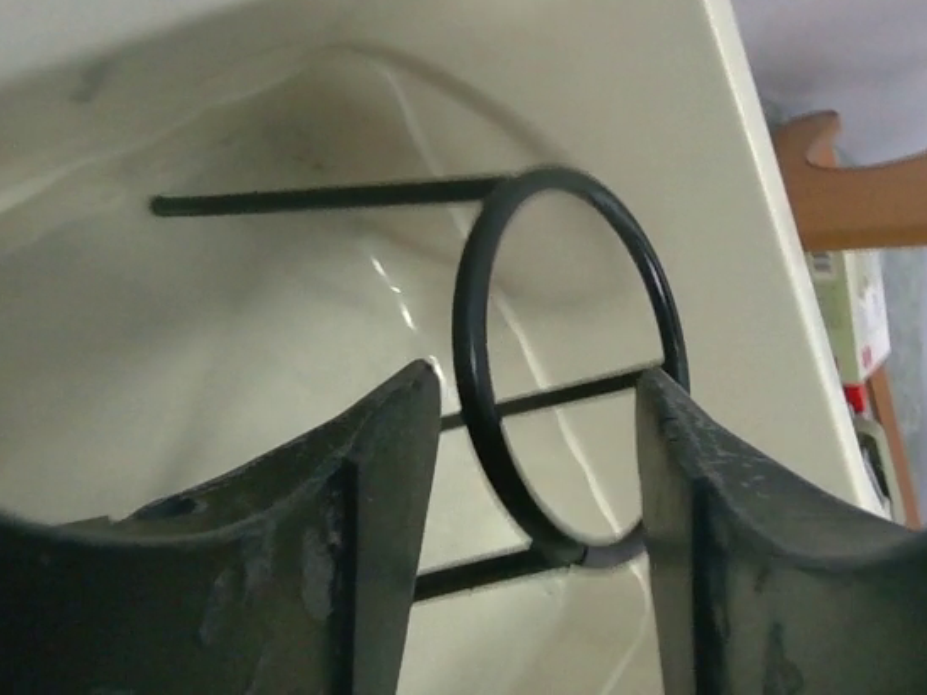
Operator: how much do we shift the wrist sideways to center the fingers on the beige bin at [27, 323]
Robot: left 5.1 inches
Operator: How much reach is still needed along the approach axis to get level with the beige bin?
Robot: 1.1 inches
